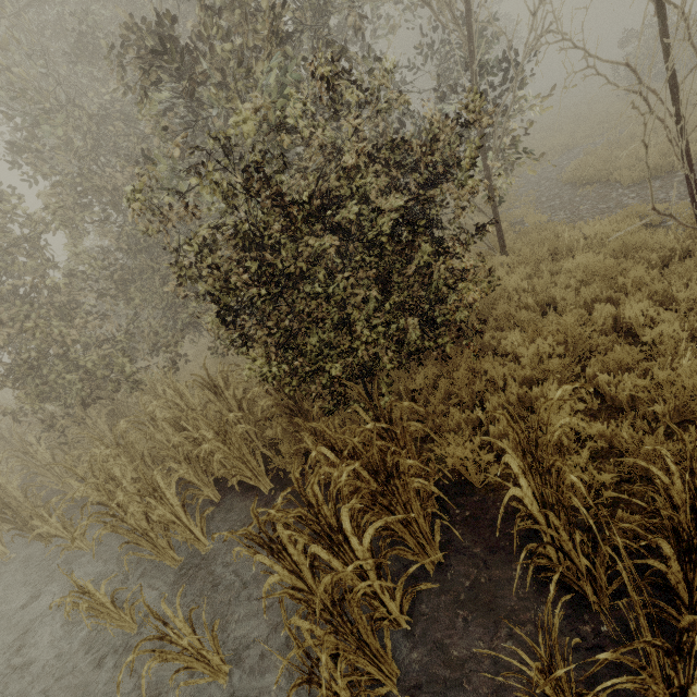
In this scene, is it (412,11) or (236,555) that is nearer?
(236,555)

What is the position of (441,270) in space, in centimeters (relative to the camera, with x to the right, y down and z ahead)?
(117, -98, 439)

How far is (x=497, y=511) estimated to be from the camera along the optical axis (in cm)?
367

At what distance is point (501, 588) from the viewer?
3.10 meters

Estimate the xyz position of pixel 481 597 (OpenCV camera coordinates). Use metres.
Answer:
(1.19, 2.22, 3.11)

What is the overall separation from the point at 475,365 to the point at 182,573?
501cm

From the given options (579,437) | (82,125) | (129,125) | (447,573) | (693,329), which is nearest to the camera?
(447,573)

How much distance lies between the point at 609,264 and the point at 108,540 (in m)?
9.58

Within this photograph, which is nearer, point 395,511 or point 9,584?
point 395,511

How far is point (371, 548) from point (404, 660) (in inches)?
39.6

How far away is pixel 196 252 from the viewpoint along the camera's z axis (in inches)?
126

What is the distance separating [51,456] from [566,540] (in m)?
9.64

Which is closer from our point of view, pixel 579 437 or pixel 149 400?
pixel 579 437

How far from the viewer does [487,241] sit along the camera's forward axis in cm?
836

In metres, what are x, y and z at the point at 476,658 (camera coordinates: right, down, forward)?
(1.02, 2.48, 2.79)

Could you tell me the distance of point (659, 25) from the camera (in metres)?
4.68

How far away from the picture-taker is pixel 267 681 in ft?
10.8

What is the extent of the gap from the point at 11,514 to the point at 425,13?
1285 inches

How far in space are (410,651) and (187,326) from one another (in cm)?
899

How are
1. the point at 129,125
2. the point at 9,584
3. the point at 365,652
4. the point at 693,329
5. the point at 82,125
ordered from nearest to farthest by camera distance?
the point at 365,652 → the point at 693,329 → the point at 9,584 → the point at 82,125 → the point at 129,125

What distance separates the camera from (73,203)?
7.82 metres

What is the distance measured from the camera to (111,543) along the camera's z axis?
236 inches

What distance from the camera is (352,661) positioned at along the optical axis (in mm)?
2299
